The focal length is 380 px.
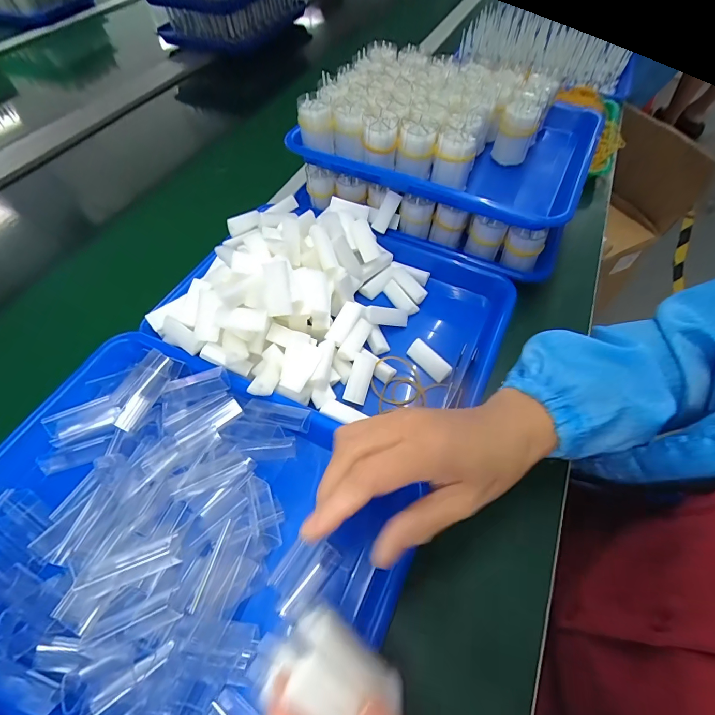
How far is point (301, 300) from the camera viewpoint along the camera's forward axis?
33.1 cm

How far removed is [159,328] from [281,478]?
18.9 cm

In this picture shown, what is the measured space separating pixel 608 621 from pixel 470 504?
0.117 m

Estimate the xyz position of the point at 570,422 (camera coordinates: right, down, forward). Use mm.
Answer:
(138, 42, 246)

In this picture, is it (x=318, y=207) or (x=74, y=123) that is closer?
(x=318, y=207)

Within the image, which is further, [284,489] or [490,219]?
[490,219]

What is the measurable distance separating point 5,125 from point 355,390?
1.229 metres

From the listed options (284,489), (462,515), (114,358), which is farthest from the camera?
(114,358)

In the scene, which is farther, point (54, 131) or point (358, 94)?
point (54, 131)

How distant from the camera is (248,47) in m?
0.835

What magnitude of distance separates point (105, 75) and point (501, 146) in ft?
4.215

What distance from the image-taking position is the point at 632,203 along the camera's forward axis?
2.789 feet

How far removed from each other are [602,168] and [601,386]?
0.446 meters

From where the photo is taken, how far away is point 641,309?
147.1 cm

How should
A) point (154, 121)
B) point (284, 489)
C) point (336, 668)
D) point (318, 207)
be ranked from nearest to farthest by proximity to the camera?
point (336, 668) < point (284, 489) < point (318, 207) < point (154, 121)

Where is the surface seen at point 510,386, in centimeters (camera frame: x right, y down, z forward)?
(11.4, 2.2, 28.3)

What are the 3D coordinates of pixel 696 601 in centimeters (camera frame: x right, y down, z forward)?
(17.1, 12.3, 19.2)

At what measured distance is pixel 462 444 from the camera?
218 millimetres

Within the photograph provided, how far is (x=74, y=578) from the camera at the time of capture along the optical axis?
0.858ft

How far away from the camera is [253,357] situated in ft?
1.180

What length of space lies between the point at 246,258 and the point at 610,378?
0.302 meters

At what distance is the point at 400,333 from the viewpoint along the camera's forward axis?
0.396 meters

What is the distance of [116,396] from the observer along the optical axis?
347 millimetres
